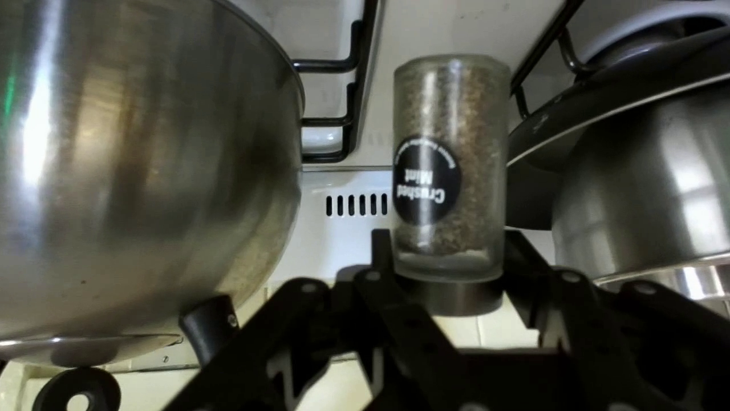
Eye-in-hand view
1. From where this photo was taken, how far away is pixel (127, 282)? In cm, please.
14.9 cm
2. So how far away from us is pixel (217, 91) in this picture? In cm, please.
16.8 cm
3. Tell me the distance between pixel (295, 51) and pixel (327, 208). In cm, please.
16.6 cm
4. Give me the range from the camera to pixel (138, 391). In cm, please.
43.2 cm
